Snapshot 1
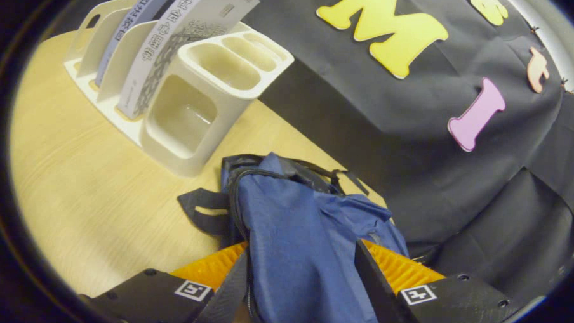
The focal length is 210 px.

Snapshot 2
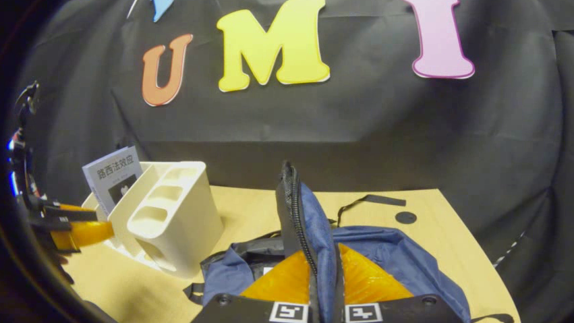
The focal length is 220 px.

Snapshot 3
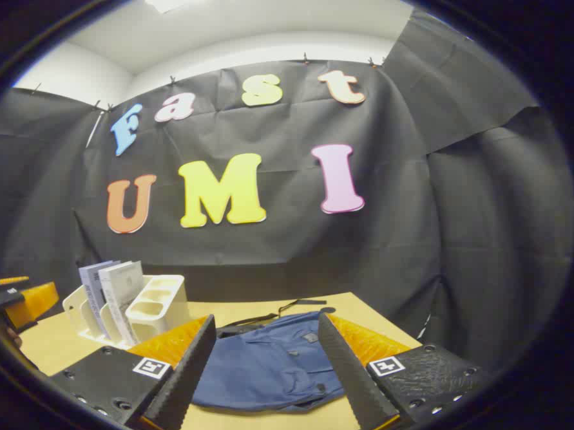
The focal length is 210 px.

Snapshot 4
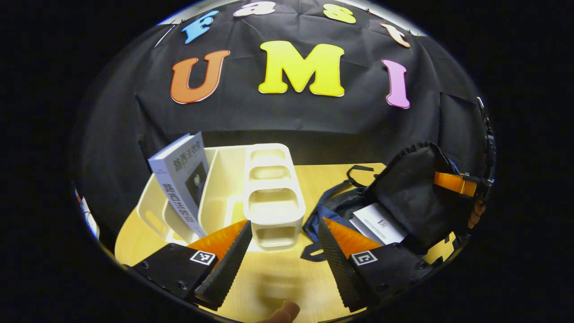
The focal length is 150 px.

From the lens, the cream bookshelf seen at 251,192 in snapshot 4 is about 23.3 centimetres away.
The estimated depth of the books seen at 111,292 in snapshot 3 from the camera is 31.6 centimetres.
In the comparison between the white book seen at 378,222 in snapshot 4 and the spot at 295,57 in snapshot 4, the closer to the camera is the white book seen at 378,222 in snapshot 4.
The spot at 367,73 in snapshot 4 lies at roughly 40.2 centimetres from the camera.
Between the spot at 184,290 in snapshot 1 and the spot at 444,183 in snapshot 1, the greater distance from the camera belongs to the spot at 444,183 in snapshot 1.
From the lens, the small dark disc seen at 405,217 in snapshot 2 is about 48.2 centimetres away.
